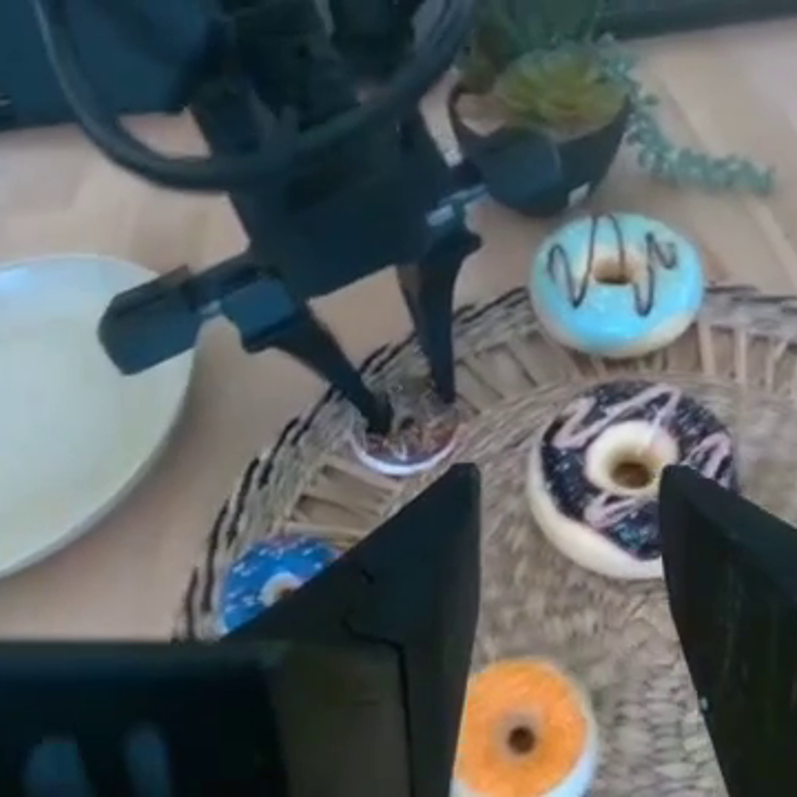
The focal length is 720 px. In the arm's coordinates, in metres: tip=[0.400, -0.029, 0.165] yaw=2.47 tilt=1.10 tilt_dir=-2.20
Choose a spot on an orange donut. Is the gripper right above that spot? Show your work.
Orange donut: at (530, 740)
Going straight down, the gripper lands at: (565, 781)
Gap right in the image ≈ -0.011 m
Gap up in the image ≈ 0.013 m
Image right, in the arm's axes = (cos(yaw), sin(yaw)) = (cos(2.47), sin(2.47)) = (-0.783, 0.622)
Image up, in the arm's axes = (-sin(yaw), cos(yaw)) = (-0.622, -0.783)
Move = gap right * image right + gap up * image up = -0.011 * (-0.783, 0.622) + 0.013 * (-0.622, -0.783) = (0.001, -0.017) m
New position = tip + move = (0.400, -0.029) + (0.001, -0.017) = (0.401, -0.046) m
Length of the move = sqrt(0.001^2 + (-0.017)^2) = 0.017 m
Lined up (within 0.02 m)? 0.017 < 0.02, so yes
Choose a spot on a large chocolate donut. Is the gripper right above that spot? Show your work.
Large chocolate donut: at (632, 428)
Going straight down, the gripper lands at: (565, 781)
Gap right in the image ≈ 0.033 m
Gap up in the image ≈ 0.119 m
Image right, in the arm's axes = (cos(yaw), sin(yaw)) = (cos(2.47), sin(2.47)) = (-0.783, 0.622)
Image up, in the arm's axes = (-sin(yaw), cos(yaw)) = (-0.622, -0.783)
Move = gap right * image right + gap up * image up = 0.033 * (-0.783, 0.622) + 0.119 * (-0.622, -0.783) = (-0.100, -0.073) m
New position = tip + move = (0.400, -0.029) + (-0.100, -0.073) = (0.300, -0.102) m
Length of the move = sqrt((-0.100)^2 + (-0.073)^2) = 0.124 m
Lined up (within 0.02 m)? 0.124 >= 0.02, so no
